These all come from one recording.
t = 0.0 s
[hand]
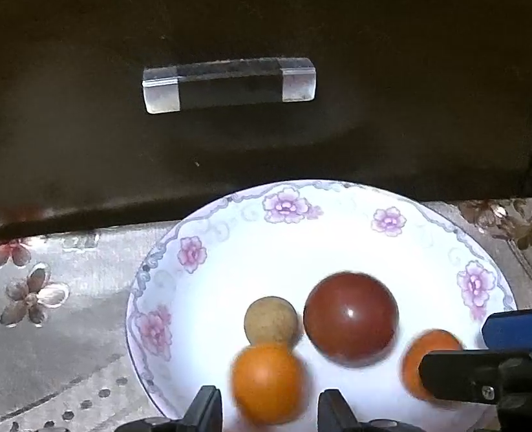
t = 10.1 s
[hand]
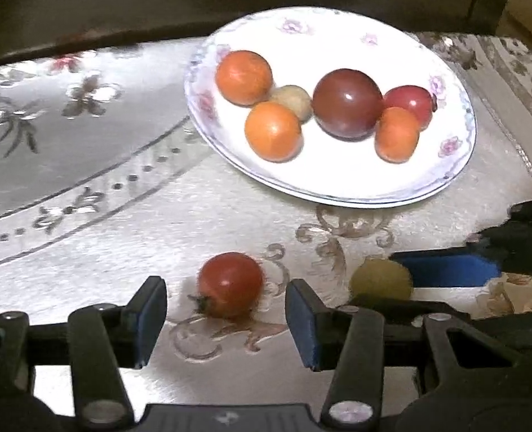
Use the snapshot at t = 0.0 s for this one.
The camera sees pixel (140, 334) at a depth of 19.7 cm.
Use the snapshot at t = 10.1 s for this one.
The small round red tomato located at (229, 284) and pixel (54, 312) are 8.7 cm apart.
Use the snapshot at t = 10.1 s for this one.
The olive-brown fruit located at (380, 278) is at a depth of 17.5 cm.
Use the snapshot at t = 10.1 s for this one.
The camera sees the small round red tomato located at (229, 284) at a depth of 17.8 cm.
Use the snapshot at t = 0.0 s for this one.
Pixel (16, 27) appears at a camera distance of 21.5 cm.
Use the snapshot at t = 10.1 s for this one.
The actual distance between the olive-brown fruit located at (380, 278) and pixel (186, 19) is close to 24.0 cm.
